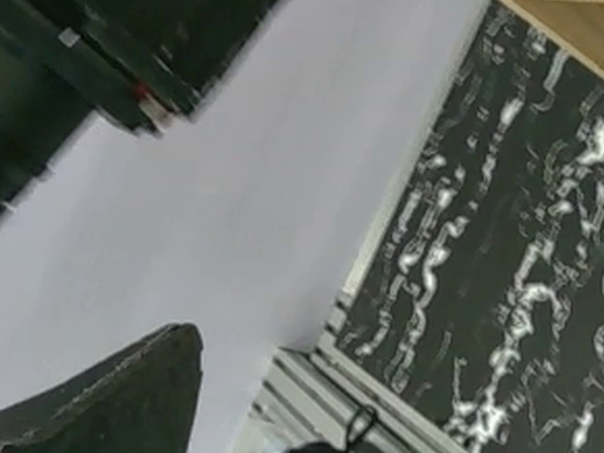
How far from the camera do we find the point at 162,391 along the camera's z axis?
135mm

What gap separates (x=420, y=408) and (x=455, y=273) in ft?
0.434

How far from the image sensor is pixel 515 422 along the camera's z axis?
2.151 feet

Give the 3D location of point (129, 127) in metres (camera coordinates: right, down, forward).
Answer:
(-0.068, -0.040, 0.345)

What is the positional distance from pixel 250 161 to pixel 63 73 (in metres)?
0.564

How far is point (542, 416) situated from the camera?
2.084ft

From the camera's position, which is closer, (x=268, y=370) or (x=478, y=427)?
(x=478, y=427)

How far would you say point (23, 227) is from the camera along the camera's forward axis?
2.674 ft

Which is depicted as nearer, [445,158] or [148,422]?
[148,422]

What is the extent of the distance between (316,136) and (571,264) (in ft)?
1.179

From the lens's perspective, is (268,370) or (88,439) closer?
(88,439)

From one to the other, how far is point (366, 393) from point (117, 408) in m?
0.730

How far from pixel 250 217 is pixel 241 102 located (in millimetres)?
126

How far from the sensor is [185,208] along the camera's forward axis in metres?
0.880

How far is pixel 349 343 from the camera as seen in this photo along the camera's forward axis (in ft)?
2.879

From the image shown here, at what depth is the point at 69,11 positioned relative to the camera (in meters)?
0.323

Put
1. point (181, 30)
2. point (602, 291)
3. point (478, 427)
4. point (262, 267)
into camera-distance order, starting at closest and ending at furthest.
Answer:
1. point (181, 30)
2. point (602, 291)
3. point (478, 427)
4. point (262, 267)

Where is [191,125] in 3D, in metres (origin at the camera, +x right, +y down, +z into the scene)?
(-0.108, -0.102, 0.854)

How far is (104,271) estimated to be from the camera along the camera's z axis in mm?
862

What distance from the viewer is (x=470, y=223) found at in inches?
30.68

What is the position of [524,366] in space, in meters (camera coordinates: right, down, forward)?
(0.188, 0.119, 0.668)

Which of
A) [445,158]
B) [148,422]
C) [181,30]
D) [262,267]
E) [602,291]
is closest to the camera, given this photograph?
[148,422]
